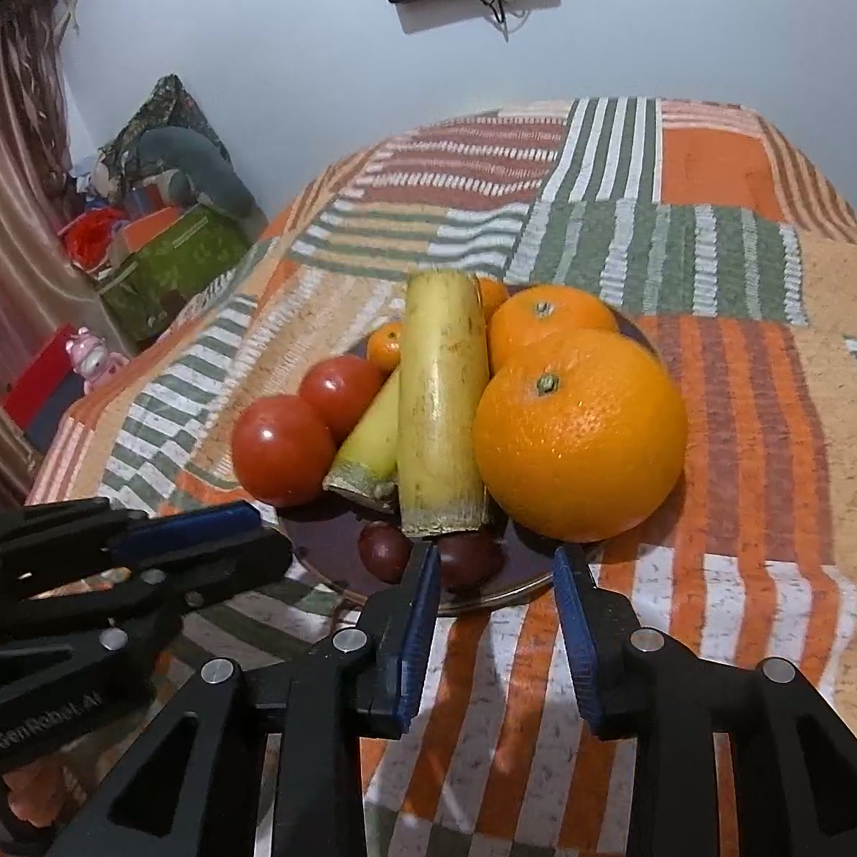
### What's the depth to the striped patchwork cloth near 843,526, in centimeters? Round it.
The depth is 13 cm.

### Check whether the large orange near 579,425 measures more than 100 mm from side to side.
No.

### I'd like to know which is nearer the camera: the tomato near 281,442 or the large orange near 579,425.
The large orange is the nearer one.

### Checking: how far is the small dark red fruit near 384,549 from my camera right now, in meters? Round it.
I'd say 0.15 m.

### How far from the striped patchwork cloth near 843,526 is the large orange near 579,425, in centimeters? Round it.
Just about 12 cm.

